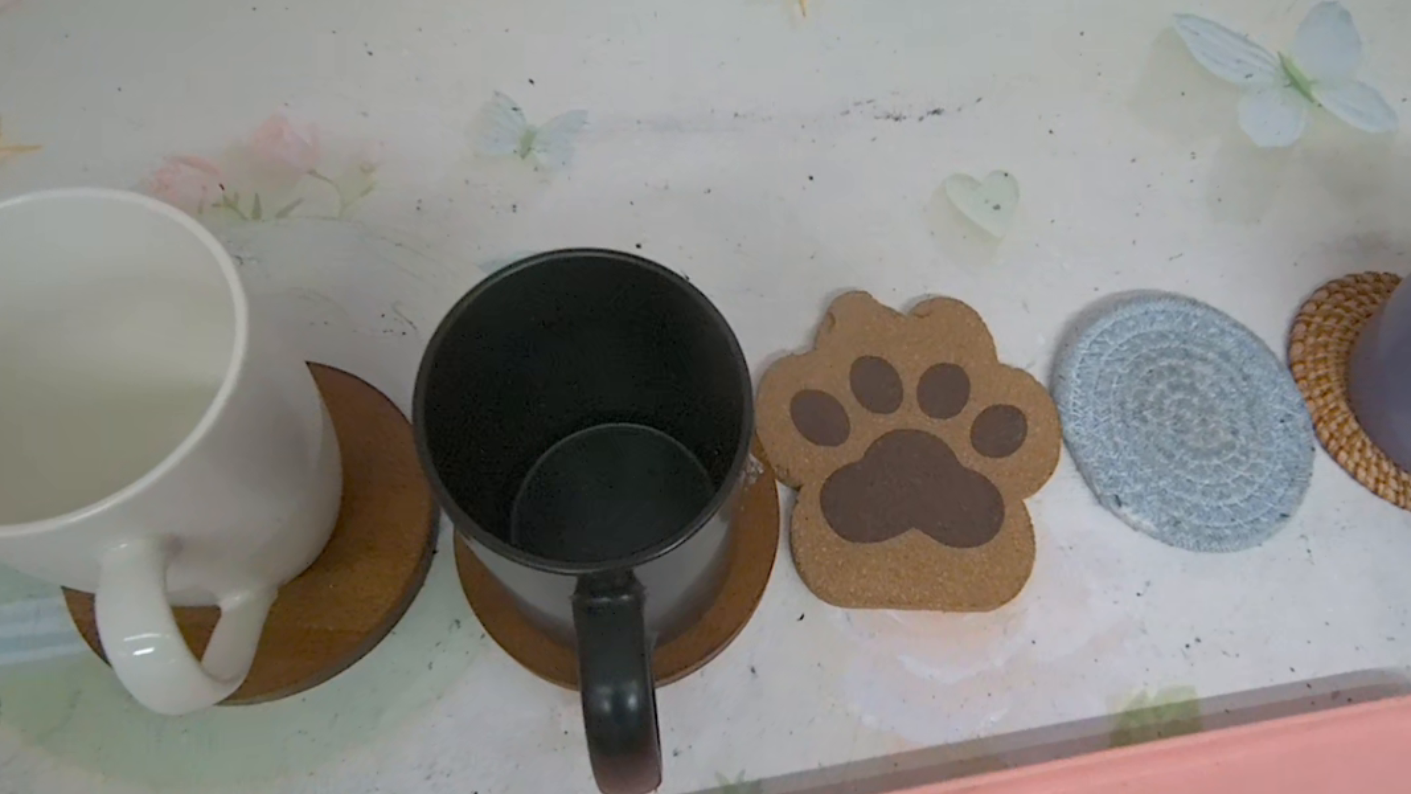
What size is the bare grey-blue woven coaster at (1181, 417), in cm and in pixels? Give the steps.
True size ~ 11.1 cm
Edge pixels: (1110, 296), (1256, 547)
Size in pixels = sqrt((1256 - 1110)**2 + (547 - 296)**2) = 290 px
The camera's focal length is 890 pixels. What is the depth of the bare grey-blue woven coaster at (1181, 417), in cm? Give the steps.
Distance = focal length * true size / size in pixels = 890 * 11.1 / 290 = 34.1 cm
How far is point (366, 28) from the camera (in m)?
0.380
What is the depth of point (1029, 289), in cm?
37.6
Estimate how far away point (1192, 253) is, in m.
0.396
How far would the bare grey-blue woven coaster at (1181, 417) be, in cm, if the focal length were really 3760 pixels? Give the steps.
Distance = focal length * true size / size in pixels = 3760 * 11.1 / 290 = 143.9 cm
